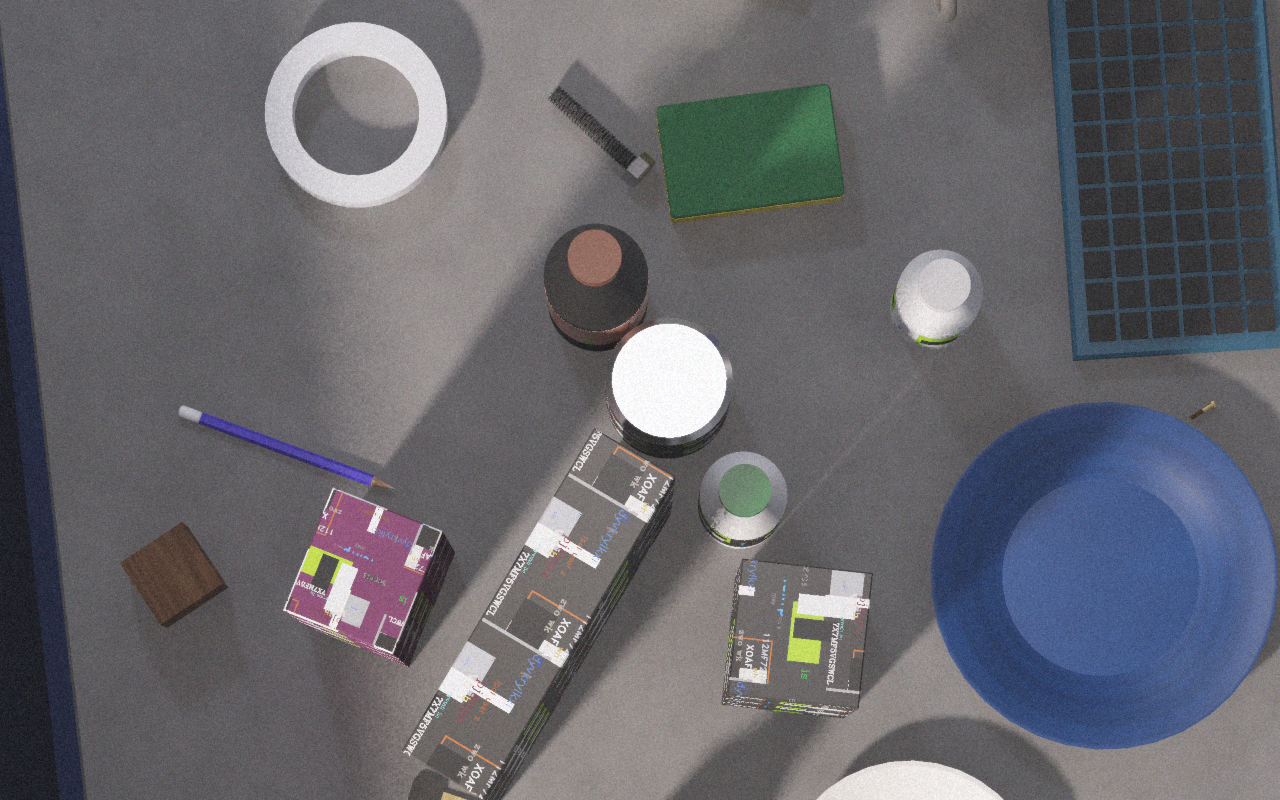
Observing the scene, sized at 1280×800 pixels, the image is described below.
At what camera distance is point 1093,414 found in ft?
9.770

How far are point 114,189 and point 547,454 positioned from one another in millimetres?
306

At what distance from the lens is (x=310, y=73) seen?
300.7cm

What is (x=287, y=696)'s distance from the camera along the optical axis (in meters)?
2.984

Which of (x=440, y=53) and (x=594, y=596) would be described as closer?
(x=594, y=596)

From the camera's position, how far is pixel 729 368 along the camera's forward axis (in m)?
2.894

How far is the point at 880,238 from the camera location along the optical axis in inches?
118.49

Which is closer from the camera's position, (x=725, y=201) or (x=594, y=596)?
(x=594, y=596)

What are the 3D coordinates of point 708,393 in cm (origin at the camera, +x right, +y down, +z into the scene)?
(4.0, -0.4, 289.1)

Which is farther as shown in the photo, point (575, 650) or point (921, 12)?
point (921, 12)

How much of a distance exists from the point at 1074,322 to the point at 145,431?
559mm

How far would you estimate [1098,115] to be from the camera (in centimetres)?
299.9

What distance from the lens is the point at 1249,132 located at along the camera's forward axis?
299.8 cm

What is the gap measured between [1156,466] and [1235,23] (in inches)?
10.65

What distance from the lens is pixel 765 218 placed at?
9.877ft

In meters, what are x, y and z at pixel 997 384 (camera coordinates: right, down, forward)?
(0.214, -0.009, 3.002)

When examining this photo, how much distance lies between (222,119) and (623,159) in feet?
0.798
